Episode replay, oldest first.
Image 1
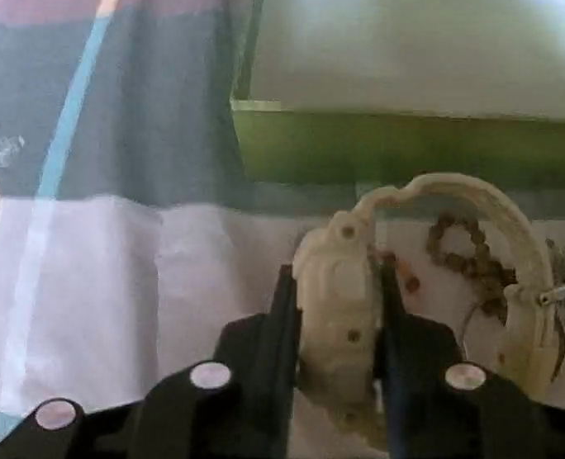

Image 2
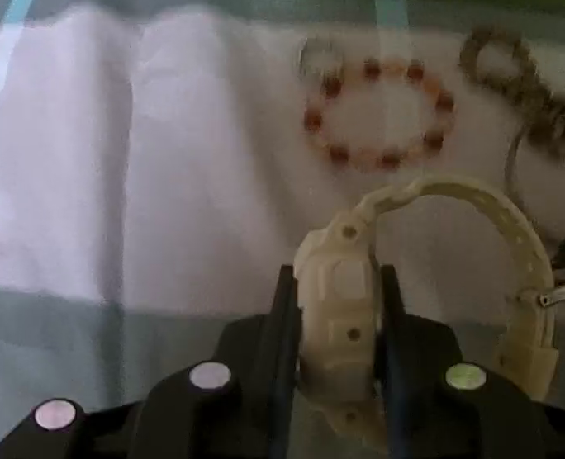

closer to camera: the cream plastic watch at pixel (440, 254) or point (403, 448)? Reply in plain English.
Point (403, 448) is in front.
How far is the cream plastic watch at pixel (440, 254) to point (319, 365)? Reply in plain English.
It's about 104 mm.
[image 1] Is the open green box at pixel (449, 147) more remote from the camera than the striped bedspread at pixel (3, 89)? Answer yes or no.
no
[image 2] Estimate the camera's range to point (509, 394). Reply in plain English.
Maybe 74 mm.
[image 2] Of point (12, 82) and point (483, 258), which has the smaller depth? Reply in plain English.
Point (483, 258) sits closer.
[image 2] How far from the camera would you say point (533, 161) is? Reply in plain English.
It's roughly 195 mm from the lens.
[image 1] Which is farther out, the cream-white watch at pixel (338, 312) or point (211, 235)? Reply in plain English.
Point (211, 235) sits farther back.
